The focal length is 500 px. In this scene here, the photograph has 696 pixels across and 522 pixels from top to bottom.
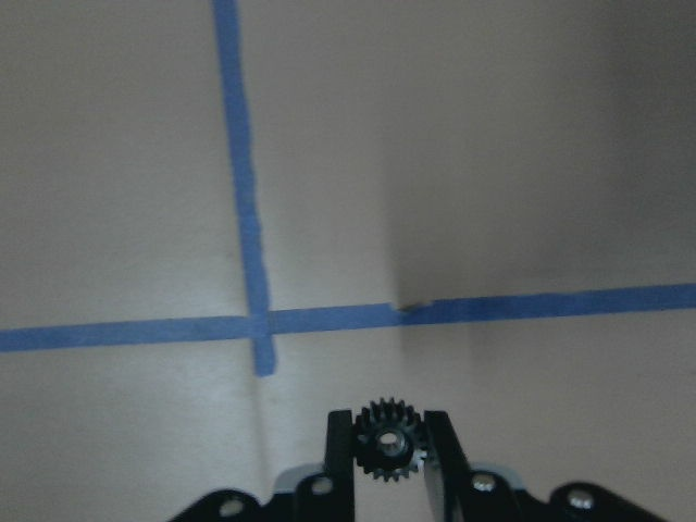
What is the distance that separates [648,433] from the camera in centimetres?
20.6

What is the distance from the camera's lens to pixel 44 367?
0.214 m

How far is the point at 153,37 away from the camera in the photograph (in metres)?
0.198

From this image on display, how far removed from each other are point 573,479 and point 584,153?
0.134 m

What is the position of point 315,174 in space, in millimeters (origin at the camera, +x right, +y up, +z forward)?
(-15, 33, 201)

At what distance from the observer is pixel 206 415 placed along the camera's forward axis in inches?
8.44

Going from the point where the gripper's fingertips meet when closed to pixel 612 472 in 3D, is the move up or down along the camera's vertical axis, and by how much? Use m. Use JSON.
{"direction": "down", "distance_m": 0.029}

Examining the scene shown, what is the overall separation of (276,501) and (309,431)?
0.098 metres

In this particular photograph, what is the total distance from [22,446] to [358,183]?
0.186 m

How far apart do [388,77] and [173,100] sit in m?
0.086

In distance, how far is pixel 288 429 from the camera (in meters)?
0.213

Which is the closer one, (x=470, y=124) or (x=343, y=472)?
(x=343, y=472)

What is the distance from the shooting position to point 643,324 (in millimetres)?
201

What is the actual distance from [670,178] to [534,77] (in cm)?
6.6

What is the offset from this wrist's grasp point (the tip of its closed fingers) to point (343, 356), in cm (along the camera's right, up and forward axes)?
(-1.6, 1.9, 4.9)

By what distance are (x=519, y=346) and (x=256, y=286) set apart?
4.33 inches

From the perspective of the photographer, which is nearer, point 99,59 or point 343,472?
point 343,472

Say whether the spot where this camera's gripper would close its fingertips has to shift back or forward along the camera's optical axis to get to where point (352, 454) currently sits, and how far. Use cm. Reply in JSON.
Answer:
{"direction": "back", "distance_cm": 2.7}

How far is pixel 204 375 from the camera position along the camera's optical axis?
0.212 meters

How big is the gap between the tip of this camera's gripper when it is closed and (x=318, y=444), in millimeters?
63

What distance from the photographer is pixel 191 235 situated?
20.6 centimetres

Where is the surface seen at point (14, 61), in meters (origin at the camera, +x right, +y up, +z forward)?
(-0.134, 0.078, 0.197)

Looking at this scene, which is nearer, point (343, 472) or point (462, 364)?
point (343, 472)

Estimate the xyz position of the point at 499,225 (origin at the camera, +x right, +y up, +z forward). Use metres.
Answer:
(0.057, 0.013, 0.199)

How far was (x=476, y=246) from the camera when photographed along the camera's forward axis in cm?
20.1
